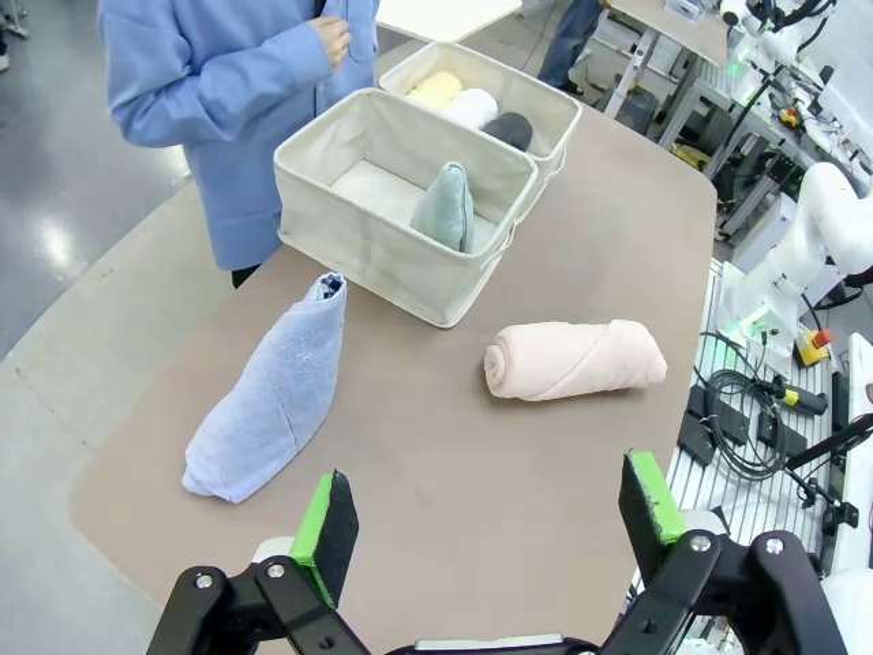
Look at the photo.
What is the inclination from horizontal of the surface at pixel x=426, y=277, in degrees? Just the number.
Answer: 88
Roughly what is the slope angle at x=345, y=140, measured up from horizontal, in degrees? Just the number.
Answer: 83
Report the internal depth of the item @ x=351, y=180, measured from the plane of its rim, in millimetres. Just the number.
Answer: 131
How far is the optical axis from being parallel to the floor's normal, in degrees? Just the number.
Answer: 34
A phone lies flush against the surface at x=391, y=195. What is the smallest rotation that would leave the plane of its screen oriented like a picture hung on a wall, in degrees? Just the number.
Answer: 89
